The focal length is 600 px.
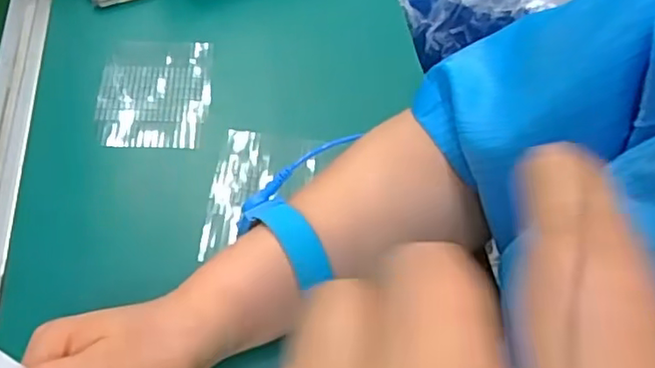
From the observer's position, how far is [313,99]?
463mm

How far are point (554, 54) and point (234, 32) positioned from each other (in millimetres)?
260

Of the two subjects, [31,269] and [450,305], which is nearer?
[450,305]

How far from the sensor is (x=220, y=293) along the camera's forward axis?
0.984 feet

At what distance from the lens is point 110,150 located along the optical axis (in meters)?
0.406

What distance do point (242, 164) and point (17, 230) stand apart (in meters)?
0.160

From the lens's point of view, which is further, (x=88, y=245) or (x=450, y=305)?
(x=88, y=245)

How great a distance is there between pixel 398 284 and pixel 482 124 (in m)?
0.217

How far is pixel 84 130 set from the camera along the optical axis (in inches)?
16.11

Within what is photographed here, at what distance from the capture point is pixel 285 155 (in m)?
0.429

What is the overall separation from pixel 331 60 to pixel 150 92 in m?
0.149

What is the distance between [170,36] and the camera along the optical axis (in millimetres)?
469

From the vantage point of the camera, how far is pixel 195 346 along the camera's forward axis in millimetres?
287

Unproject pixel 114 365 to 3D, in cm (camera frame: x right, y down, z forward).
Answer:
(-9.6, 8.2, 26.2)

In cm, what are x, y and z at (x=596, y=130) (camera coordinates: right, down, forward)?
(10.8, -2.4, 28.1)

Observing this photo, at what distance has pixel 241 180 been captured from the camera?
41.0 centimetres

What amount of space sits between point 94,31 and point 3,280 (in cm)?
22.3

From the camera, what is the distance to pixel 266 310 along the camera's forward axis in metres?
0.311

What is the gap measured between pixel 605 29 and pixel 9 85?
392 millimetres

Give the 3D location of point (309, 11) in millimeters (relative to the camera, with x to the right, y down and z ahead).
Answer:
(-18, -150, 517)
